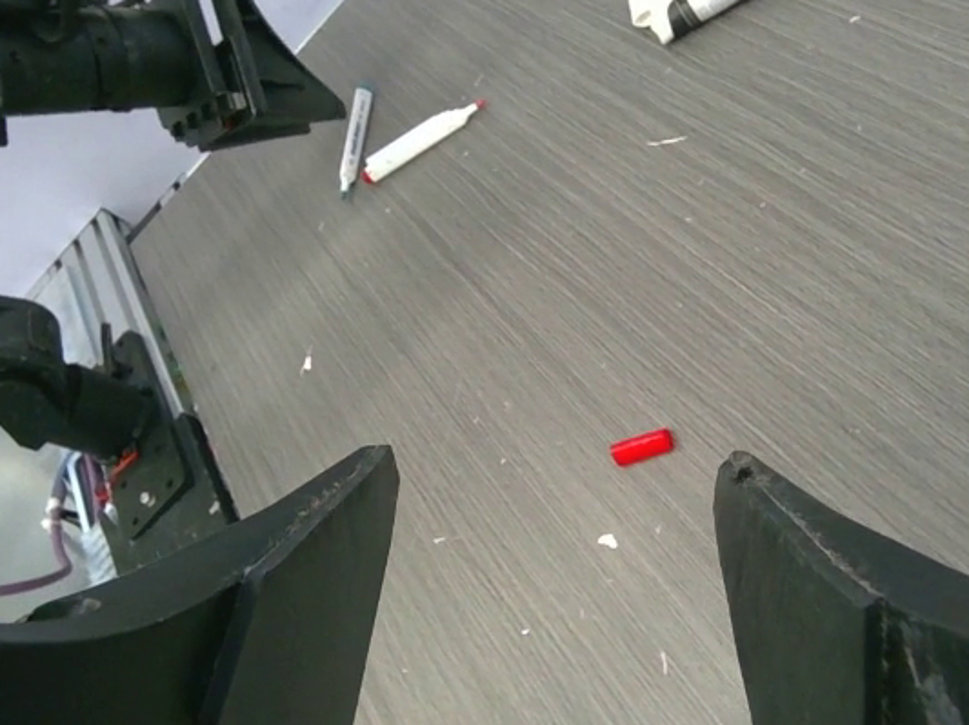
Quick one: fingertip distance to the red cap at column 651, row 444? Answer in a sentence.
The Euclidean distance from the gripper fingertips to the red cap at column 651, row 444 is 25.0 centimetres.
